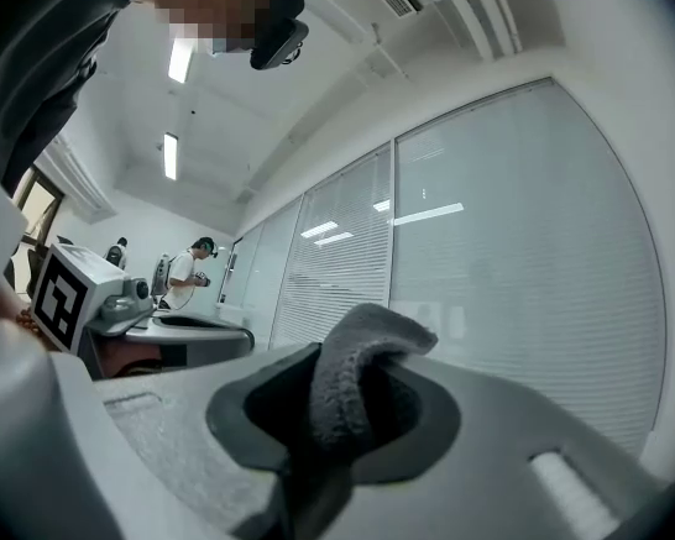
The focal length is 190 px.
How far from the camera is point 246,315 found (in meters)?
2.148

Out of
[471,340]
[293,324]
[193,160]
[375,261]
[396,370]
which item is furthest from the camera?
[193,160]

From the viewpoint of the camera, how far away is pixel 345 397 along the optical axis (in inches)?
3.10

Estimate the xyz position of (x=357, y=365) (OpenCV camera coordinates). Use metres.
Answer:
(0.010, 0.047, 0.088)

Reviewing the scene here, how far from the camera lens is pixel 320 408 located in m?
0.079

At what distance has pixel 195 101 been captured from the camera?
164.2 cm

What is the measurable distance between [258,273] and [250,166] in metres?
2.228

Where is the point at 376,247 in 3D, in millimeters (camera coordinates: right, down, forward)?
(221, -124, 1039)

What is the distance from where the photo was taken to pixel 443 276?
71.8 centimetres

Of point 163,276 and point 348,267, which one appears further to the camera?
point 163,276

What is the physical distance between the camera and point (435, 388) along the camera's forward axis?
6.6 cm

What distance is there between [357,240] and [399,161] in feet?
1.942

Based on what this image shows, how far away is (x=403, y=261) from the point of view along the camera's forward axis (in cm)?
87.2

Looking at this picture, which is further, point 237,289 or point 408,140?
point 237,289

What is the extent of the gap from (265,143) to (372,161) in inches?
89.91

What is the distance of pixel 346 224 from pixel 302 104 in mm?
2042

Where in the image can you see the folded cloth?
(366, 344)

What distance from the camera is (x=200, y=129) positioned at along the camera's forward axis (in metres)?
2.097
